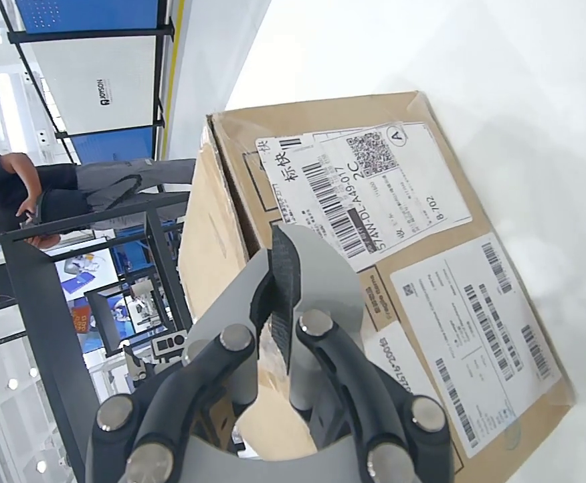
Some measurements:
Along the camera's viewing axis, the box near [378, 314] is 175 millimeters out.
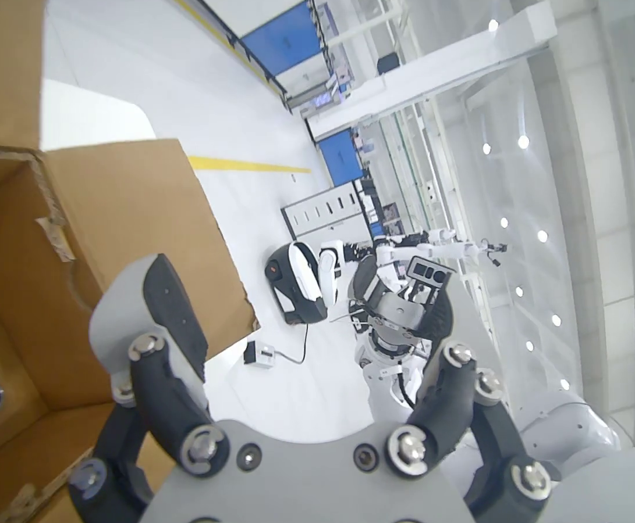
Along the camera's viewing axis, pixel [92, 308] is 229 millimeters out.
